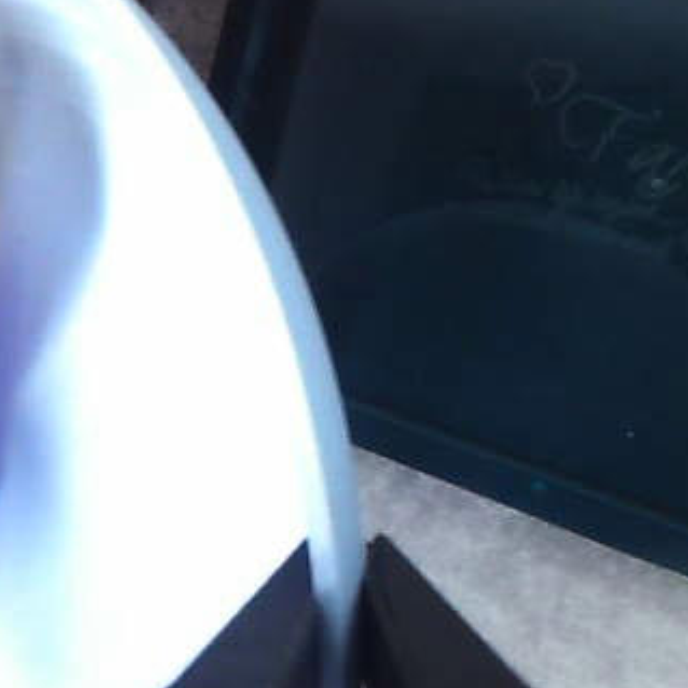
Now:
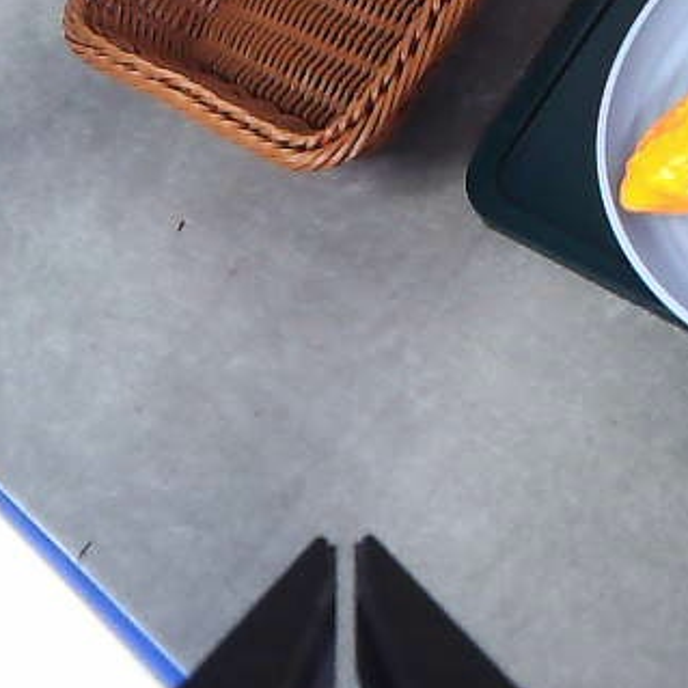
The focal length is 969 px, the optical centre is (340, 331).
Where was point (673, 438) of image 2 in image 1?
hidden
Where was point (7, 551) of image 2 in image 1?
out of view
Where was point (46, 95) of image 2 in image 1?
out of view
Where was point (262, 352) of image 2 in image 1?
hidden
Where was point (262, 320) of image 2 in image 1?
out of view
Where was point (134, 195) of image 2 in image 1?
out of view
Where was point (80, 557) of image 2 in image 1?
out of view
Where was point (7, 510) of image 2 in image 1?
out of view
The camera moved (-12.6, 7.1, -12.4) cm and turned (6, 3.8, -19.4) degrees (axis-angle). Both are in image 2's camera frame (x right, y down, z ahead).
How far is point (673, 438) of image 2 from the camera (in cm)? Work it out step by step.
In image 1: hidden, so can't triangulate
Estimated depth ≈ 34.5 cm
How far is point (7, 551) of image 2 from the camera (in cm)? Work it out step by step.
In image 1: out of view, so can't triangulate
Estimated depth ≈ 44.9 cm
